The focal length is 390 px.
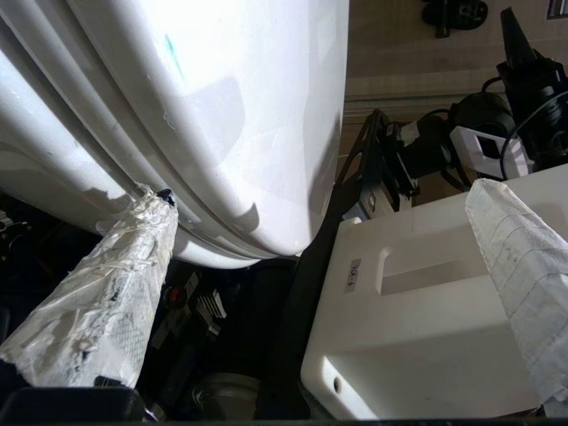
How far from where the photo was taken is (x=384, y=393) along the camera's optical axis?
0.975ft

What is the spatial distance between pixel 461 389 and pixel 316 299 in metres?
0.133

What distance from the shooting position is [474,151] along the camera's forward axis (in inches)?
21.40

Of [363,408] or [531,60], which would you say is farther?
[531,60]

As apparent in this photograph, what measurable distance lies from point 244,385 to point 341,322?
0.127m

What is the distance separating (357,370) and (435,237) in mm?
132

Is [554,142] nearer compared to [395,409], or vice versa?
[395,409]

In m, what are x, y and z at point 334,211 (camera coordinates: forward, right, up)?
(0.440, 0.058, 0.002)

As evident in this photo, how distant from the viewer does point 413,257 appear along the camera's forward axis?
328 mm

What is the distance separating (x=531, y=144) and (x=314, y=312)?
406 millimetres

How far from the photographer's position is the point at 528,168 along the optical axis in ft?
1.736

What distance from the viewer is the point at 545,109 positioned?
0.496m

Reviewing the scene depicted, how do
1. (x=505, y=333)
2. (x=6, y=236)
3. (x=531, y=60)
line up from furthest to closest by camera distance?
(x=531, y=60) > (x=6, y=236) > (x=505, y=333)

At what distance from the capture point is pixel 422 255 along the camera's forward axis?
0.326m

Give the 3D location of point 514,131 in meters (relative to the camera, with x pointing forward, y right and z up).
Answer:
(0.506, 0.307, 0.109)

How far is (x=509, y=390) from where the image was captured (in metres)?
0.274

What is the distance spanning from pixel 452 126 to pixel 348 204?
9.57 inches

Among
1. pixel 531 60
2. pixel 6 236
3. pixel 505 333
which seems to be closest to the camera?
pixel 505 333

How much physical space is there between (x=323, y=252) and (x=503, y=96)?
0.401m

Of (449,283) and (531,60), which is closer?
(449,283)

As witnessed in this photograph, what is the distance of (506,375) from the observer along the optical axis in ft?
0.872

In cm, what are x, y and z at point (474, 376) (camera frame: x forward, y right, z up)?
(27.0, 13.7, -11.7)

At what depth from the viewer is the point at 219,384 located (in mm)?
373
